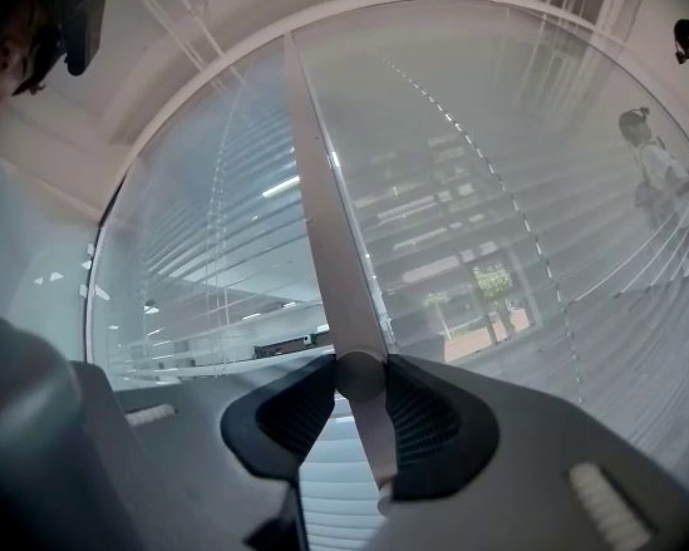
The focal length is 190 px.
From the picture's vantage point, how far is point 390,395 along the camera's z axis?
96 millimetres

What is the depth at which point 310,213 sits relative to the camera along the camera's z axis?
0.127 m

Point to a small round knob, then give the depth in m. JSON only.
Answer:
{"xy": [357, 375], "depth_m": 0.103}

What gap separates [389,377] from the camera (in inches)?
3.82

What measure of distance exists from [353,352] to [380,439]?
0.060 m

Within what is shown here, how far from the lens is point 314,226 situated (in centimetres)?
12.5

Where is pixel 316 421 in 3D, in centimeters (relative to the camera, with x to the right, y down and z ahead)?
(-1.5, 7.3, 8.3)

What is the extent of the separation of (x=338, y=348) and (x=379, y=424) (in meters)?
0.054

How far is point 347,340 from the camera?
0.359 feet

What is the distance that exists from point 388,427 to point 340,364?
0.049 metres

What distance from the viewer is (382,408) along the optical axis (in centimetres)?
10.0

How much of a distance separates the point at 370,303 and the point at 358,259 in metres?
0.027

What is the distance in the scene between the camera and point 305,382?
0.077 meters

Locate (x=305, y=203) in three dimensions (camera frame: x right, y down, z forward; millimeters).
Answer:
(-28, -51, 130)

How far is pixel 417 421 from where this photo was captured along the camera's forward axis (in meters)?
0.068

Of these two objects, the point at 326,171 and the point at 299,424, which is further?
the point at 326,171
